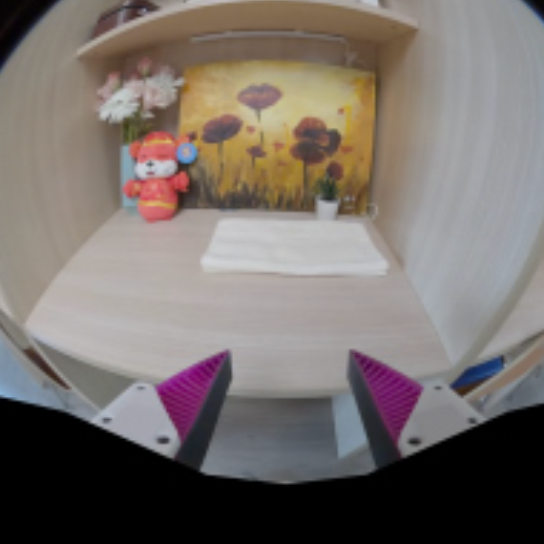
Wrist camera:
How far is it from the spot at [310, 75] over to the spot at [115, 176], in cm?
approximately 60.9 centimetres
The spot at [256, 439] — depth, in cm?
approximately 81.6 centimetres
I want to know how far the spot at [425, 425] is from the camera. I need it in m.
approximately 0.066 metres
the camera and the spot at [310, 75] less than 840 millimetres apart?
yes
